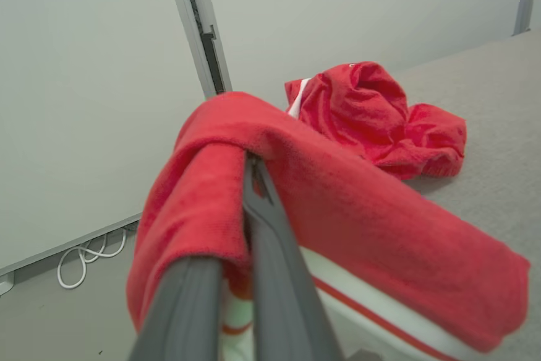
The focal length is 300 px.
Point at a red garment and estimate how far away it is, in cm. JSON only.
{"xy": [408, 138], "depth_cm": 28.5}
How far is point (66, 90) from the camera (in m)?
0.663
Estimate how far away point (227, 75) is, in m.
0.771
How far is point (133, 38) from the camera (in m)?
0.665
